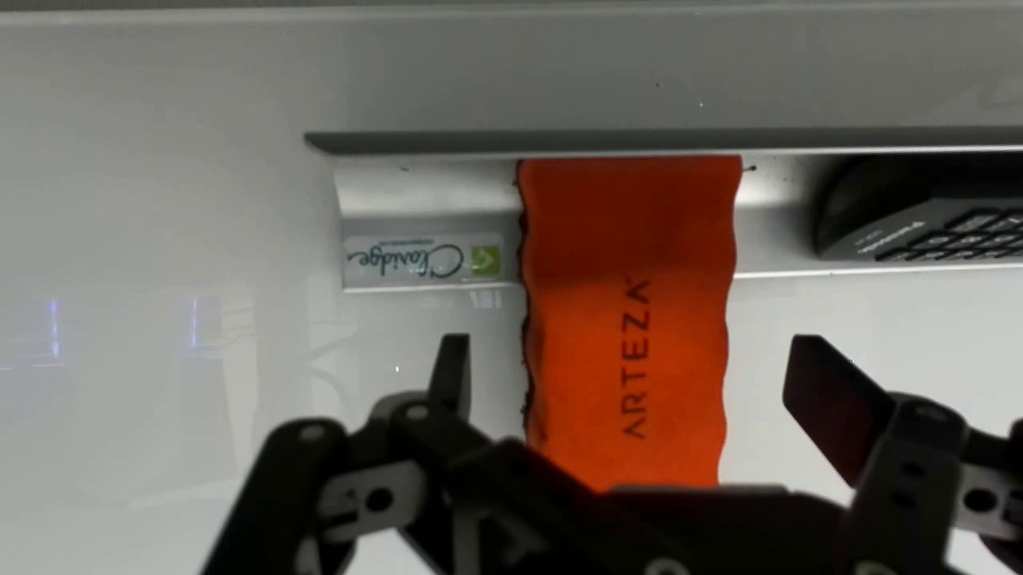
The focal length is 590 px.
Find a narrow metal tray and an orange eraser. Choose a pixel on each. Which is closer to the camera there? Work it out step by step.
Narrow metal tray: at (423, 183), depth ≈ 17.7 cm
Orange eraser: at (630, 231), depth ≈ 14.9 cm
Depths: 14.9 < 17.7
Answer: orange eraser
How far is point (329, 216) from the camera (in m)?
0.20
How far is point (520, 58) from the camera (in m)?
0.20
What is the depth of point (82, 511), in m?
0.21
